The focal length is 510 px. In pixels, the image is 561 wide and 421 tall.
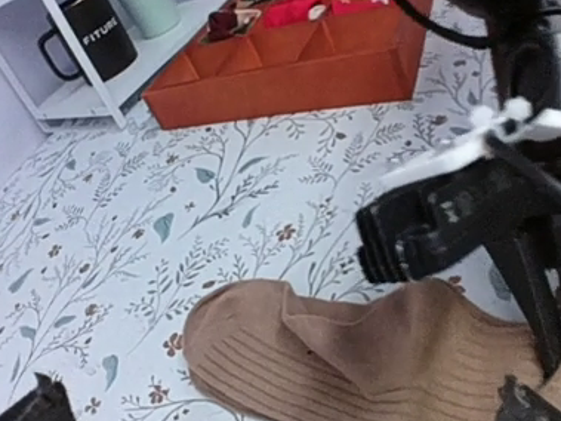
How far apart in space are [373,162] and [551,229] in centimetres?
19.4

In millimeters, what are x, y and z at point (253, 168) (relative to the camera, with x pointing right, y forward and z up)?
(-22, 411, 34)

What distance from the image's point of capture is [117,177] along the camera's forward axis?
0.493 meters

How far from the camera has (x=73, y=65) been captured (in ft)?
2.041

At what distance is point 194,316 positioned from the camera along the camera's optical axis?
298mm

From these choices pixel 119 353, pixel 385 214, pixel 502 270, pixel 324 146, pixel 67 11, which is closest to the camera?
pixel 385 214

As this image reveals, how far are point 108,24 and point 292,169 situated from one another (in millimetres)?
365

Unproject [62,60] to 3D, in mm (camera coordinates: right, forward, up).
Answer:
(-293, 613, 197)

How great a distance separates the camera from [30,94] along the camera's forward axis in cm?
66.1

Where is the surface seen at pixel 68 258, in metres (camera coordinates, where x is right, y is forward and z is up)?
(-0.188, 0.422, -0.045)

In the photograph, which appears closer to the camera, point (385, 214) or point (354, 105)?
point (385, 214)

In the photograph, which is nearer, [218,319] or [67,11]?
[218,319]

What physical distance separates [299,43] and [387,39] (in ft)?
0.289

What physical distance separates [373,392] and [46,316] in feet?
0.904

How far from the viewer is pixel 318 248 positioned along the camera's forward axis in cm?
32.1

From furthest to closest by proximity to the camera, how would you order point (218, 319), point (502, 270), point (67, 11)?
point (67, 11) → point (218, 319) → point (502, 270)

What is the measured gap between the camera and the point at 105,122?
615 millimetres

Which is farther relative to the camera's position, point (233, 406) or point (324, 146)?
point (324, 146)

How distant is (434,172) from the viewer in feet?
0.444

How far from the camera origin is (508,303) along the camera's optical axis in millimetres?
239

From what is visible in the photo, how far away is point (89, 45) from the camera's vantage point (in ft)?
1.905

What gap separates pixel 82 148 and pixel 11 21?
24.1 centimetres

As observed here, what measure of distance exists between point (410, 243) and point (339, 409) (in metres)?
0.131
